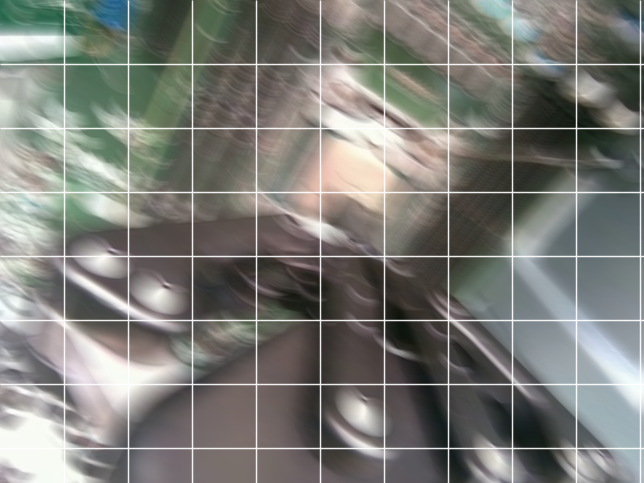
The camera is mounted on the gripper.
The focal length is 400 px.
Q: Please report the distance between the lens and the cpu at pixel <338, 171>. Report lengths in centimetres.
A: I'd say 18.0 centimetres.
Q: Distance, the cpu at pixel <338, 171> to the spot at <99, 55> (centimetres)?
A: approx 11.1 centimetres
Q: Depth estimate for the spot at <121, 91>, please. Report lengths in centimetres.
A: Around 17.0 centimetres.
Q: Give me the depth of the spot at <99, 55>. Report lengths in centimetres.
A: 16.3 centimetres from the camera.
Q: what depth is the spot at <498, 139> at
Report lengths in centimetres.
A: 17.9 centimetres, roughly.
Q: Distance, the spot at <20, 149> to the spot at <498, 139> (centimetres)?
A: Approximately 21.8 centimetres.
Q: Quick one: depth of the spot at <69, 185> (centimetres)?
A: The depth is 18.9 centimetres.
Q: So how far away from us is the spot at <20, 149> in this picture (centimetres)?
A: Maybe 18.0 centimetres.
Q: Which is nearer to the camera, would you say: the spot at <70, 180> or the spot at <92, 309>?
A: Going with the spot at <92, 309>.
